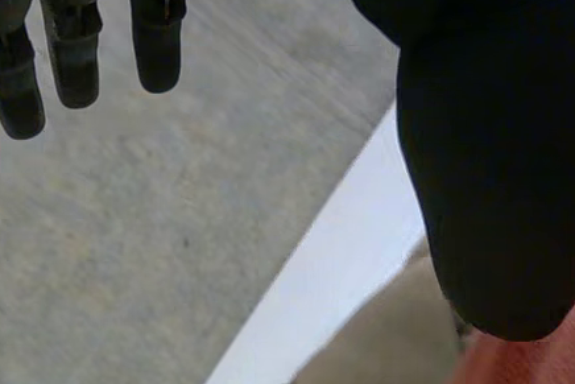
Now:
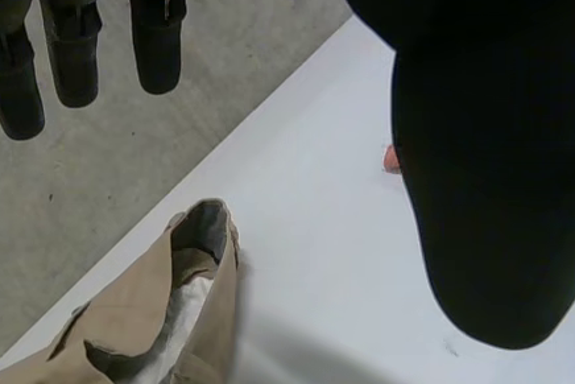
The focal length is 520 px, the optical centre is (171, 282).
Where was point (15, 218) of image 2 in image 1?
[149, 277]
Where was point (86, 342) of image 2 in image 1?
out of view
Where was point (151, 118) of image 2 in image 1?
[284, 121]
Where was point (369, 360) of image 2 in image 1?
out of view
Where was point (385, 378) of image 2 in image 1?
out of view
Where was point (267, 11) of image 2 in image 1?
out of view
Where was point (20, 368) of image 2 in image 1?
out of view
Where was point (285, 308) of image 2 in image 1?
out of view
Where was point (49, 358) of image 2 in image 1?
out of view
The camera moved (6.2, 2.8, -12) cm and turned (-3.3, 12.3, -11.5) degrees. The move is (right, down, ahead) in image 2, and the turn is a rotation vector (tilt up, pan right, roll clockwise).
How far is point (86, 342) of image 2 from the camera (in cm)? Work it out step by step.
Match in image 1: out of view, so can't triangulate
Estimated depth ≈ 30.4 cm
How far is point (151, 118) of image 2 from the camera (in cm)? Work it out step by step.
Match in image 1: (284, 121)
Lens distortion: small
Corrected for the turn = (284, 121) rotated by (3.3, -12.3, 11.5) degrees = (205, 108)
Parallax in x = 205 - 151 = 54 px
Pixels from centre = 205 - 171 = 34 px
Depth = (focal length · move right - pixels from centre · move ahead) / parallax = (520 · 6.2 - 34 · (-12)) / 54 = (3224 - (-408)) / 54 = 3632 / 54 = 67.3 cm
